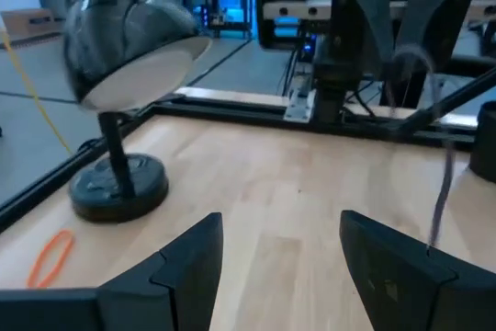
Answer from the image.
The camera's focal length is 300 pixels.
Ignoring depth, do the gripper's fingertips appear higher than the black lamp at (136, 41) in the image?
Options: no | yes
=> no
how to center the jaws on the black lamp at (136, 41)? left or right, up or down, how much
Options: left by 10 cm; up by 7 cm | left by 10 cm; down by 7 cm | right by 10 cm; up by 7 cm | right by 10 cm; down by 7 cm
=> left by 10 cm; up by 7 cm
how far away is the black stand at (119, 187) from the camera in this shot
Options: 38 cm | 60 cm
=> 38 cm
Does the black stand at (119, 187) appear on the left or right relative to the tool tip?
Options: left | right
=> left
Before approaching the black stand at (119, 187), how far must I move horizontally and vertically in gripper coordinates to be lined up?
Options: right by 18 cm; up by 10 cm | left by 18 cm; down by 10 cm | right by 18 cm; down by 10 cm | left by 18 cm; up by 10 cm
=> left by 18 cm; down by 10 cm
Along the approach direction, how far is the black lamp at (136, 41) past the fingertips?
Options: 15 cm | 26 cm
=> 15 cm
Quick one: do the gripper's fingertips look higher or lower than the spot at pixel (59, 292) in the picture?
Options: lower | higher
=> higher
